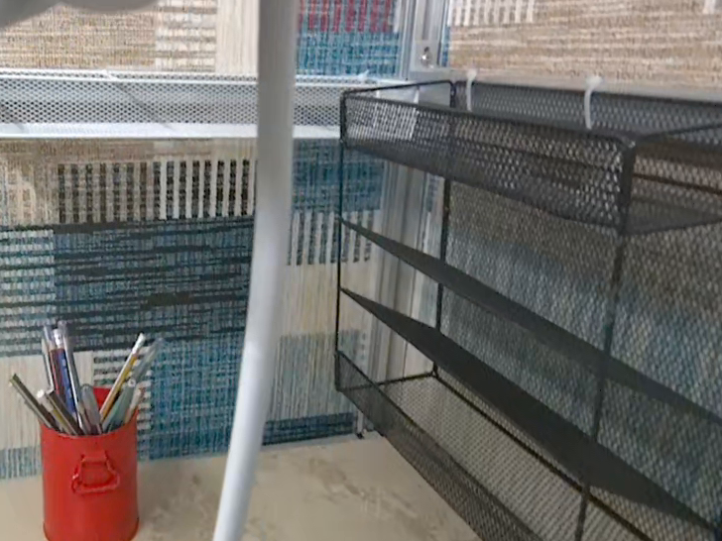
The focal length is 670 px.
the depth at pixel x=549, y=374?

Approx. 68.5 cm.

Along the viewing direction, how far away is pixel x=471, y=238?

Approx. 76.4 cm.

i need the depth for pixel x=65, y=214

Approx. 66.8 cm.

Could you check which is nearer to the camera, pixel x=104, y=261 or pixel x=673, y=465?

Pixel x=673, y=465.

